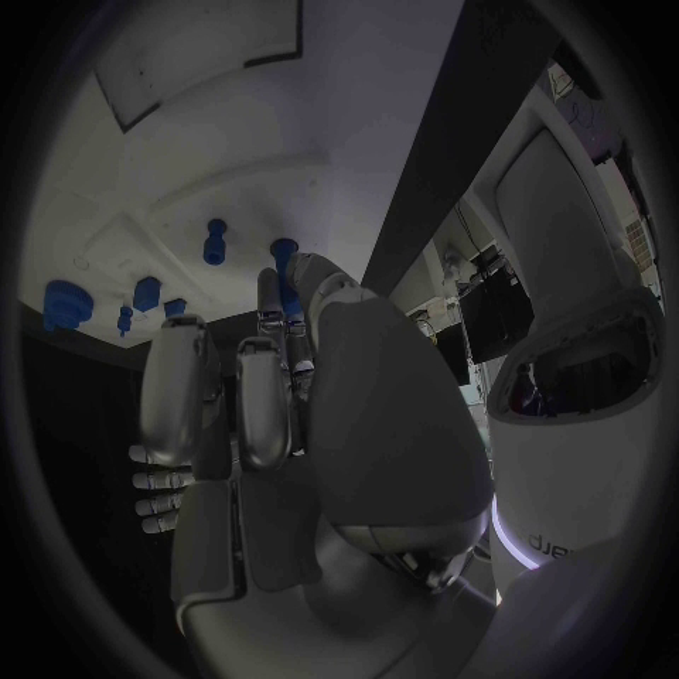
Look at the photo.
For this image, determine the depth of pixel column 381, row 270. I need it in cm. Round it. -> Roughly 22 centimetres.
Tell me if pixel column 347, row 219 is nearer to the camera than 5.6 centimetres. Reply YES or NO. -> NO
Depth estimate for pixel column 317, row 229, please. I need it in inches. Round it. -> The camera is 5 inches from pixel column 317, row 229.
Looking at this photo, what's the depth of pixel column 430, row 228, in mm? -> About 165 millimetres.
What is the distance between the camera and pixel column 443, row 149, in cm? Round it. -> Maybe 9 centimetres.
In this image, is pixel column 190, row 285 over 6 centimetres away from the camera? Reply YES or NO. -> YES
